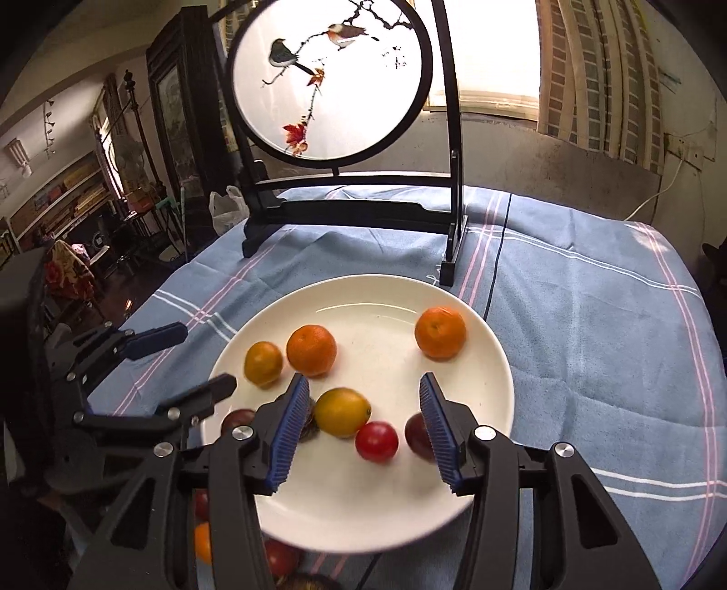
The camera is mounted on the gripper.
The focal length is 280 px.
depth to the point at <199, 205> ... 1380 mm
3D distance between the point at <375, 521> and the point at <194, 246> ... 1988 mm
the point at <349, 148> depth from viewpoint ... 329 mm
